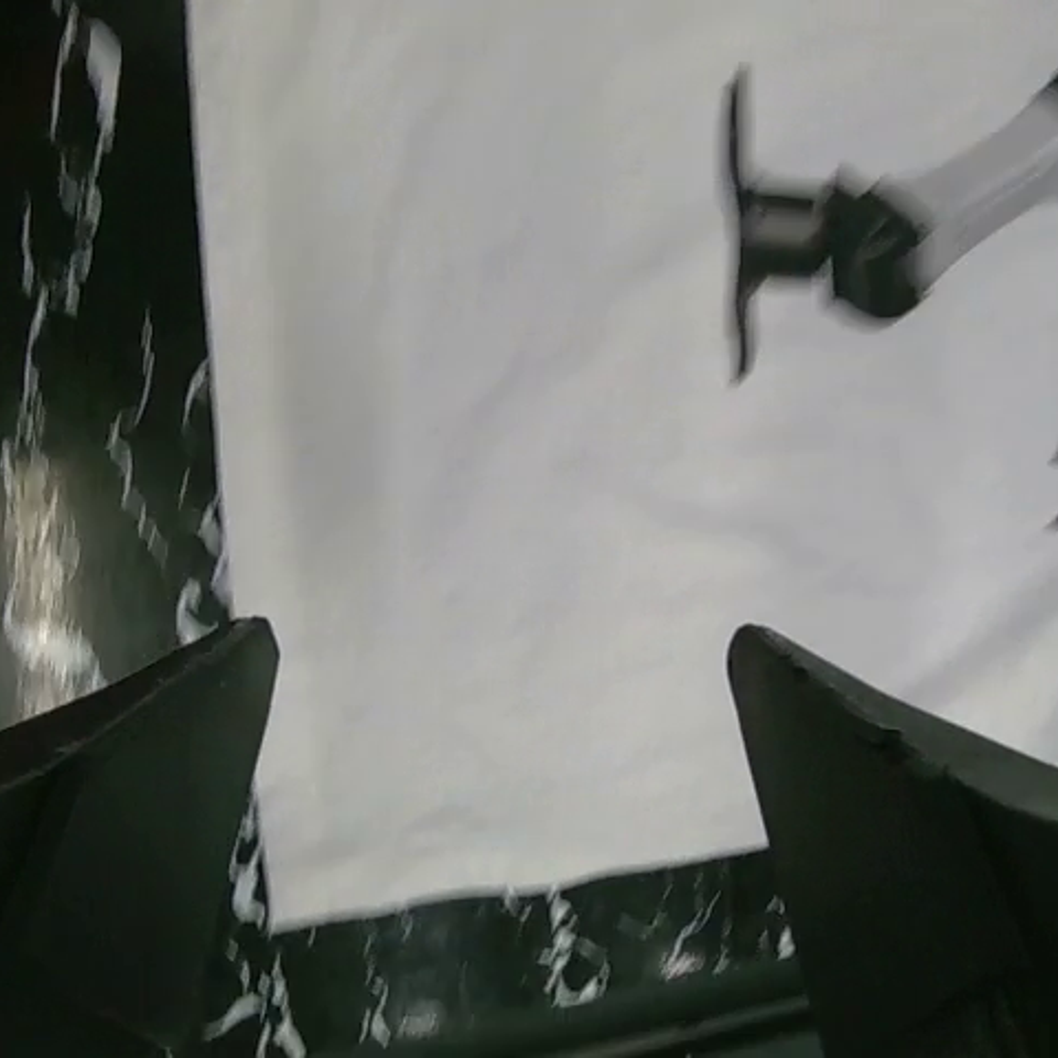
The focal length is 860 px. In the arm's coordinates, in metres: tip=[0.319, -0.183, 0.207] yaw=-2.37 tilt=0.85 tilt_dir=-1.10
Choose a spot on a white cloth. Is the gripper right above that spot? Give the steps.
White cloth: pixel (512, 508)
Where the gripper would land: (349, 557)
Gap right in the image ≈ 0.063 m
Gap up in the image ≈ 0.019 m
Image right, in the arm's axes = (cos(yaw), sin(yaw)) = (cos(-2.37), sin(-2.37)) = (-0.717, -0.697)
Image up, in the arm's axes = (-sin(yaw), cos(yaw)) = (0.697, -0.717)
Move = gap right · image right + gap up · image up = 0.063 · (-0.717, -0.697) + 0.019 · (0.697, -0.717) = (-0.032, -0.058) m
Target = tip + move = (0.319, -0.183) + (-0.032, -0.058) = (0.287, -0.241) m
Distance to move = √((-0.032)² + (-0.058)²) = 0.066 m
Lined up (within 0.02 m)? 0.066 ≥ 0.02, so no
